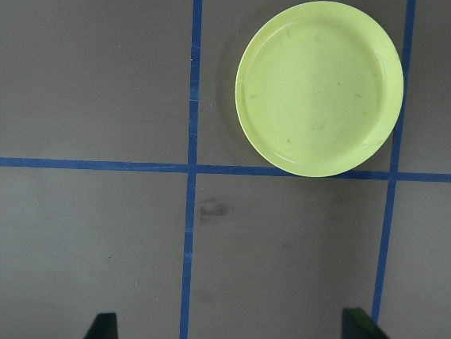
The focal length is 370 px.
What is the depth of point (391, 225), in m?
0.442
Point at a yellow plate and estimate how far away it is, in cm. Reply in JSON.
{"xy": [319, 87], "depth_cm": 41.1}
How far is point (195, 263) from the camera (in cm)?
43.9
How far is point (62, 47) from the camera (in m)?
0.396
